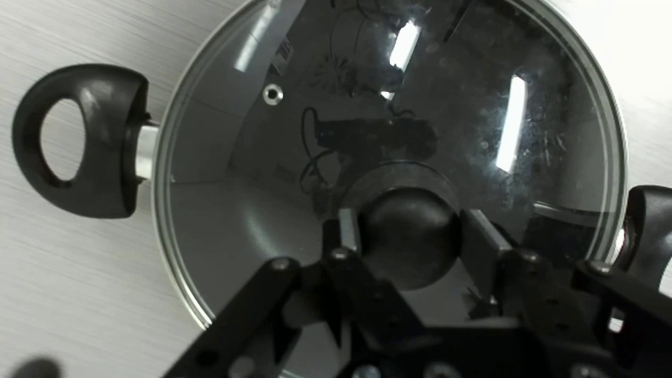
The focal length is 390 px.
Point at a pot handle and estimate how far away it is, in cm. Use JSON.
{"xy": [102, 142], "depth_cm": 20.7}
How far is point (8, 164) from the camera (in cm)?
31.6
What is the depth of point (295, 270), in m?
0.12
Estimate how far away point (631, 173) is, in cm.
31.8
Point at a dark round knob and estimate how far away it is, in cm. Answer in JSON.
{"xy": [410, 238], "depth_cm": 15.8}
